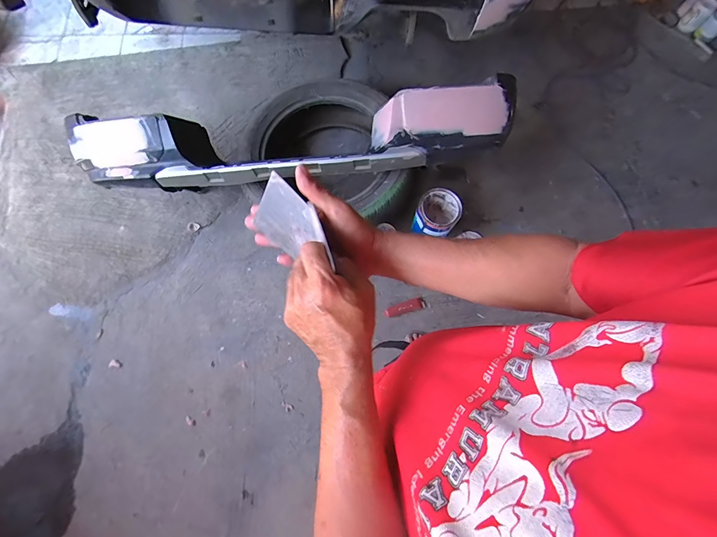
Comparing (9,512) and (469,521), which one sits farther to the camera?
(9,512)

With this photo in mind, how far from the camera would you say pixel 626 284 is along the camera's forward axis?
1.019 feet

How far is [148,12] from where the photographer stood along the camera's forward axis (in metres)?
1.204

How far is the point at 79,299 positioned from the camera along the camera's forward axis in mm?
1921

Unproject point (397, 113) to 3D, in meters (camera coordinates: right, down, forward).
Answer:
(0.152, -0.613, 1.416)

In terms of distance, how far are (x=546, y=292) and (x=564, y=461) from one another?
0.223 m

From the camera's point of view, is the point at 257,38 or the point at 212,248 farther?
the point at 257,38

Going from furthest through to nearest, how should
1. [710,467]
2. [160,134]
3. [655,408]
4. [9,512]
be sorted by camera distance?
[9,512] > [160,134] > [655,408] > [710,467]

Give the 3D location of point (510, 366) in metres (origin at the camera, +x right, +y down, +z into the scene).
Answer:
(0.128, 0.083, 0.303)

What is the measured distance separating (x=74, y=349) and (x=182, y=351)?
622mm

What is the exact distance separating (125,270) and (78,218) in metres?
0.451

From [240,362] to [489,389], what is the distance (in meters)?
1.507

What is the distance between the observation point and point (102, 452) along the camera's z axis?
1.600 meters

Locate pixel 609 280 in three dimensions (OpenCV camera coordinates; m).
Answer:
(0.227, 0.011, 0.325)

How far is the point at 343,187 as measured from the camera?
163.0 centimetres

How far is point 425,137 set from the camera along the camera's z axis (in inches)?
55.26

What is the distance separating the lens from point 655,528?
158 millimetres

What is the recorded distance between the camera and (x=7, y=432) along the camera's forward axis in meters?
1.672

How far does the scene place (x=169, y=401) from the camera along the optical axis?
1.619 metres

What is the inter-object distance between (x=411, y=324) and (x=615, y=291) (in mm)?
1284

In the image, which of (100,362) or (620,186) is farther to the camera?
(620,186)

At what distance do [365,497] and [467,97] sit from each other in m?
1.385

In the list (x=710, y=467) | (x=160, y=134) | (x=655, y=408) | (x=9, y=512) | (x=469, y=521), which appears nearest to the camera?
(x=710, y=467)
